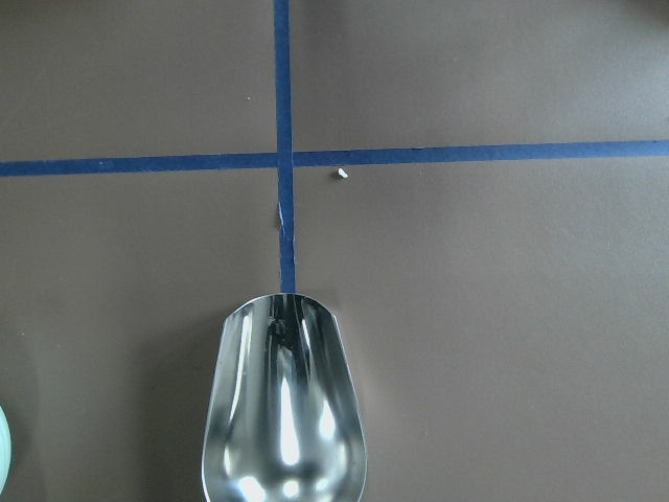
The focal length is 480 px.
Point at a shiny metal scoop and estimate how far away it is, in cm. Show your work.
Pixel: (284, 439)
Edge pixels: (211, 397), (354, 397)
Span in pixels = 354 - 211 = 143 px
Physical span ~ 8.8 cm
Distance = focal length * physical span / span in pixels = 480 * 8.8 / 143 = 29.5 cm
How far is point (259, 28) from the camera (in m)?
0.322
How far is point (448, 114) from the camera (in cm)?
32.1
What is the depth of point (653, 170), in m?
0.321
